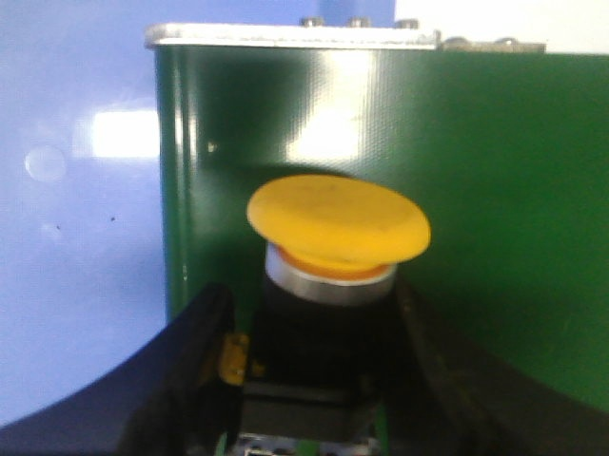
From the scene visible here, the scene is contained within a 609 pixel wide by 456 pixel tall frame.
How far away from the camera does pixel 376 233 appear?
101 millimetres

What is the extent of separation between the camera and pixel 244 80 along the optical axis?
126mm

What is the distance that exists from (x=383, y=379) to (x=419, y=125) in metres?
0.069

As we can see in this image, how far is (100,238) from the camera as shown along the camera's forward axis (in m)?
0.189

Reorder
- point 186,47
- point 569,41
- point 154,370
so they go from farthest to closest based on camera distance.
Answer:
point 569,41
point 186,47
point 154,370

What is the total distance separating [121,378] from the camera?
7.6 cm

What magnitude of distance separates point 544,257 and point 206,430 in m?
0.111

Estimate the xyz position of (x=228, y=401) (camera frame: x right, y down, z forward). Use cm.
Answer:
(-1.9, 4.7, 11.4)

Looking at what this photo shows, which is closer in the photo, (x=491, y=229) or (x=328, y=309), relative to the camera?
(x=328, y=309)

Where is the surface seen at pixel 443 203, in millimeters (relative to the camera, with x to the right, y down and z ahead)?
(41, -1, 139)

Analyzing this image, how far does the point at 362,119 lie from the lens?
13.2cm

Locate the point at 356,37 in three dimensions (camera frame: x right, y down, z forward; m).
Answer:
(0.014, -0.046, 0.128)

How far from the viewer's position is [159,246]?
7.57 inches

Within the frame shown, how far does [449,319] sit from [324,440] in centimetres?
6.3

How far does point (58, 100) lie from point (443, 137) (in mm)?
142

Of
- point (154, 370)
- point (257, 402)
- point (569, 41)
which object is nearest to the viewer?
point (154, 370)

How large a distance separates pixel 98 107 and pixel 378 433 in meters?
0.150

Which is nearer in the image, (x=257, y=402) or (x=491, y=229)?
(x=257, y=402)

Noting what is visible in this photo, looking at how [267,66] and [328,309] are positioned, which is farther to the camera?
[267,66]

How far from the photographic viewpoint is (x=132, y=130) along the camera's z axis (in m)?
0.184

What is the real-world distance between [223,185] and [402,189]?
2.04 inches

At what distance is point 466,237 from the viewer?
5.60 inches

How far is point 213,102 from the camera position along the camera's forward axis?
0.413ft
